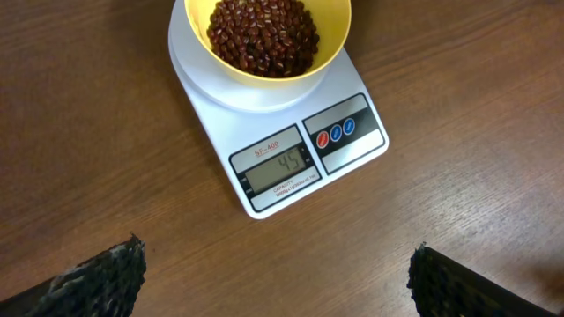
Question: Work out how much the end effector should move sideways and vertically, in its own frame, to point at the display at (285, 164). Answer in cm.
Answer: right 0.3, down 4.4

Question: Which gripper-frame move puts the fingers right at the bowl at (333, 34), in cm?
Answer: right 4.1, up 6.1, forward 17.7

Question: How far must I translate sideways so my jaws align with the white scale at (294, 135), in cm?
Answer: right 1.1

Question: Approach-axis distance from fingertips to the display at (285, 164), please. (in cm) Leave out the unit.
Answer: 15.6

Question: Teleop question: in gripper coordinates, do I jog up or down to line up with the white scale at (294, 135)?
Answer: down

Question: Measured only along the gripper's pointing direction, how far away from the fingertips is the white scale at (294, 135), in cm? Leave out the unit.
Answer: 16.9

